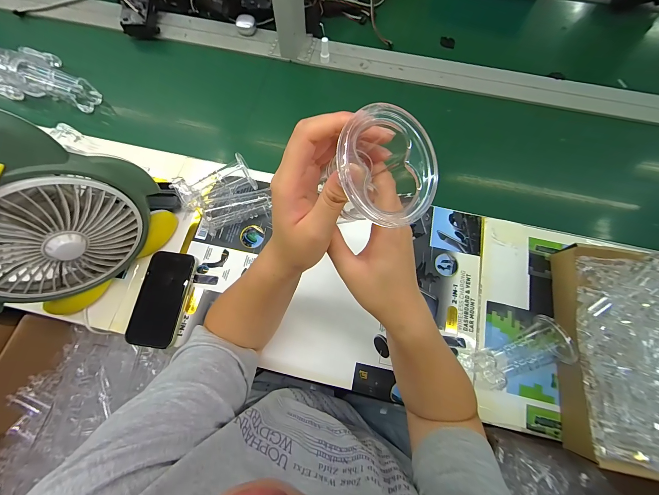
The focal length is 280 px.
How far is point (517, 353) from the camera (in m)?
0.383
